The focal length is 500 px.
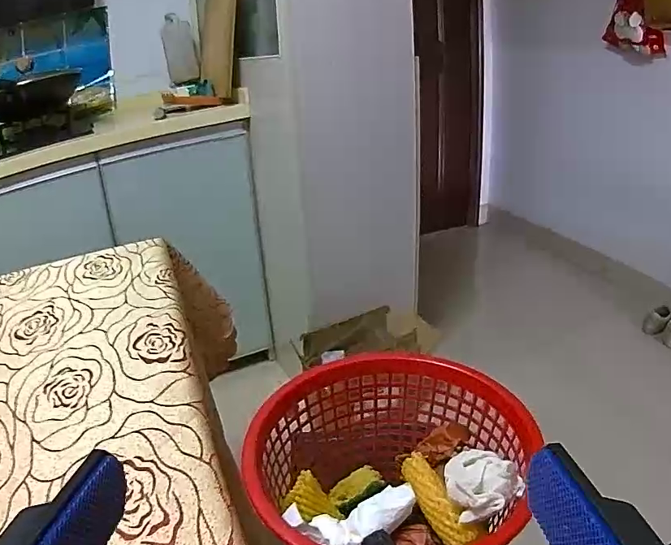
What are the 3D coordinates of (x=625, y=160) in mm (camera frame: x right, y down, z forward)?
(1151, -468, 1720)

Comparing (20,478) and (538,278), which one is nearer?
(20,478)

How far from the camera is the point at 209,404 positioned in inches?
15.09

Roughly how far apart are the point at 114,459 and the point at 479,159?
8.196ft

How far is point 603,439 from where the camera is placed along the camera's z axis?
3.697 ft

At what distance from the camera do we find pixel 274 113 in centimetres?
105.3

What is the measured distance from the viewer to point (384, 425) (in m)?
0.422

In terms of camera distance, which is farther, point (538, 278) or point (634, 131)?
point (538, 278)

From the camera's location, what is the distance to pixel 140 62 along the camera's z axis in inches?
59.05

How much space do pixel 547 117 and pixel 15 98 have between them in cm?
201.6

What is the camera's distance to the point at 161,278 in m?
0.551

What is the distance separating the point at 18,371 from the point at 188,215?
86.4cm

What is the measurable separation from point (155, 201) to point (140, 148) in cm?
13.9

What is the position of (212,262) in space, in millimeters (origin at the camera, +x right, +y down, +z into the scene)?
(-327, -29, 1308)

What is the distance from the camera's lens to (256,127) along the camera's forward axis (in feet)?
3.876

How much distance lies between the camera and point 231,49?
1.125 m

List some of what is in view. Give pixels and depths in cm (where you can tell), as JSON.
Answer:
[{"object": "cardboard box", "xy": [364, 335], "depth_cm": 124.7}, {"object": "red mesh basket", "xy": [331, 400]}]
